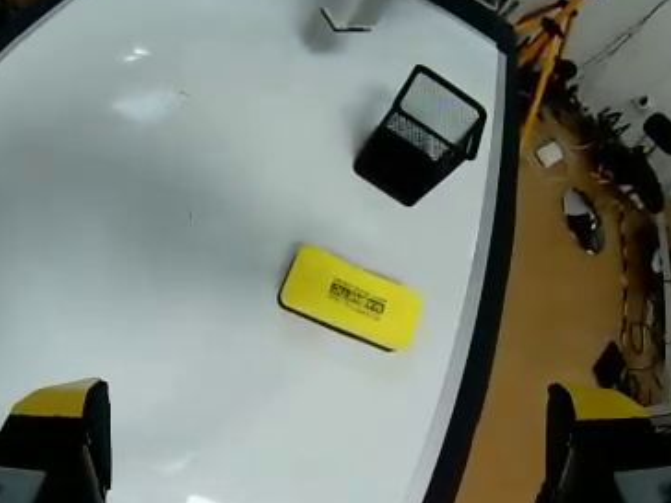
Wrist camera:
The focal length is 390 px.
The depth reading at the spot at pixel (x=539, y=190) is 170.4 cm.
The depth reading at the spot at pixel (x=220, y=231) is 30.3 cm.
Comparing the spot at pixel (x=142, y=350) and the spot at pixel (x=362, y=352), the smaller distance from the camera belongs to the spot at pixel (x=142, y=350).
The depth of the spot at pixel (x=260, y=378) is 27.4 cm.
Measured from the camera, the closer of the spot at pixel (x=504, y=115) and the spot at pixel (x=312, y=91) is the spot at pixel (x=312, y=91).
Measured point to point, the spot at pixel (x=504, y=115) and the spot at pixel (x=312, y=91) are 28.8 cm apart.
